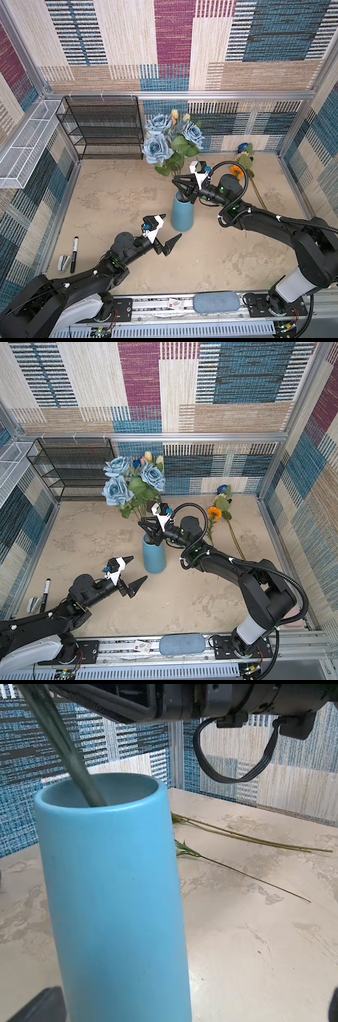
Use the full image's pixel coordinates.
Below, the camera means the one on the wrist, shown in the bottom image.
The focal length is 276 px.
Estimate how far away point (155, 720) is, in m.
0.133
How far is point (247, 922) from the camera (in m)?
0.377
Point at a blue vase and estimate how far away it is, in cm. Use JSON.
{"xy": [114, 926], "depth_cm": 15.0}
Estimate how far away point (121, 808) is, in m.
0.131
